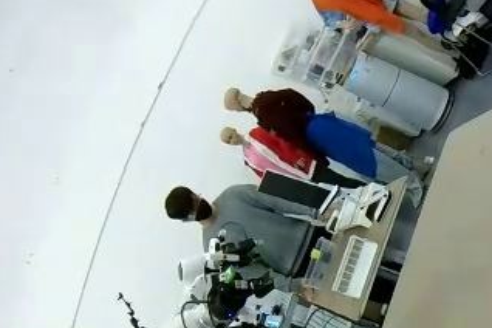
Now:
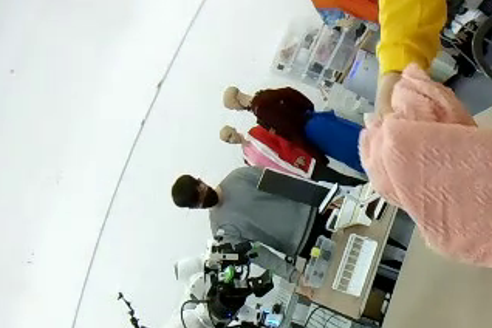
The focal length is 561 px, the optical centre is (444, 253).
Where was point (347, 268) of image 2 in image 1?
[347, 270]
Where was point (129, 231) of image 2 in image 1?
[129, 232]
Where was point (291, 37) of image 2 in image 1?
[292, 39]
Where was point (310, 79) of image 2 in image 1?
[310, 81]
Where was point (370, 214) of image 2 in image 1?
[370, 216]
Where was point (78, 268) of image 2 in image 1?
[77, 269]
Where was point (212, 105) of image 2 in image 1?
[213, 107]
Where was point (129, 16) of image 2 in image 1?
[129, 17]
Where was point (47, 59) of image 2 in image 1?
[47, 60]
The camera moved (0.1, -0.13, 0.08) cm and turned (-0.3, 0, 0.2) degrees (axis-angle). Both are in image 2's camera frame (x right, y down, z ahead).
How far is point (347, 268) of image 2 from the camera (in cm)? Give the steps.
In image 1: (347, 270)
Lens distortion: small
Corrected for the turn = (347, 270) rotated by (0.3, 0, -0.2) degrees = (347, 267)
Disparity in y = 267 - 268 = -1 px, too small to triangulate
Depth ≈ 249.9 cm
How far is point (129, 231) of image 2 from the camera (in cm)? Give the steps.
In image 1: (129, 232)
Lens distortion: too large to triangulate
Depth ≈ 398.4 cm
